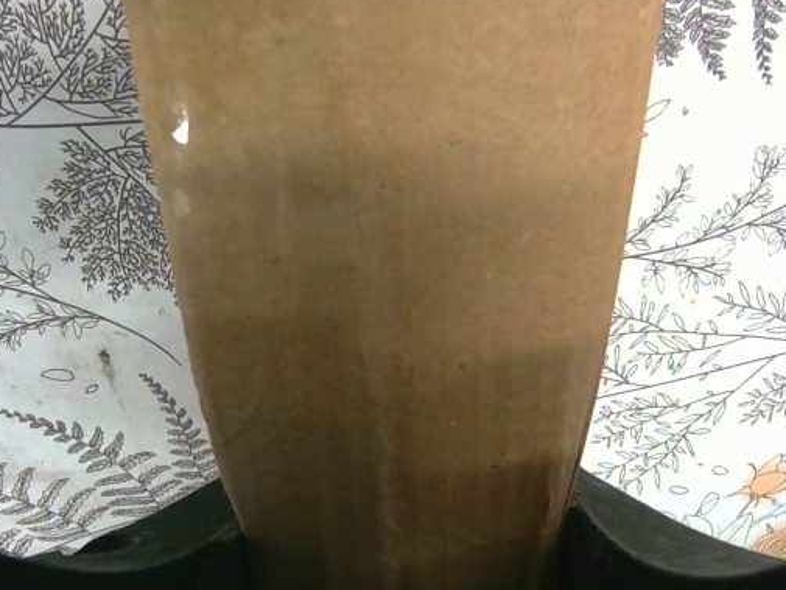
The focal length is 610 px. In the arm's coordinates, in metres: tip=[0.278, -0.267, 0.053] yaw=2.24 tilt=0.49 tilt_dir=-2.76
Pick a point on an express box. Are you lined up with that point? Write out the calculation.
Express box: at (407, 290)
Going straight down, the gripper lands at: (419, 432)
Gap right in the picture ≈ -0.008 m
Gap up in the picture ≈ 0.052 m
Picture right, in the arm's axes = (cos(yaw), sin(yaw)) = (cos(2.24), sin(2.24)) = (-0.620, 0.784)
Picture up, in the arm's axes = (-sin(yaw), cos(yaw)) = (-0.784, -0.620)
Move = gap right × picture right + gap up × picture up = -0.008 × (-0.620, 0.784) + 0.052 × (-0.784, -0.620) = (-0.036, -0.039) m
Goal = tip + move = (0.278, -0.267) + (-0.036, -0.039) = (0.242, -0.306) m
Distance to move = √((-0.036)² + (-0.039)²) = 0.053 m
Lined up (within 0.02 m)? 0.053 ≥ 0.02, so no
